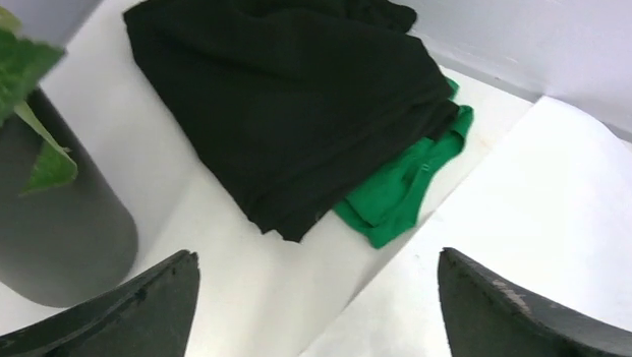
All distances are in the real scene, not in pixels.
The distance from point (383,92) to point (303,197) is 5 inches.
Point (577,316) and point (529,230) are 16 inches apart.
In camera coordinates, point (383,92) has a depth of 16 inches.
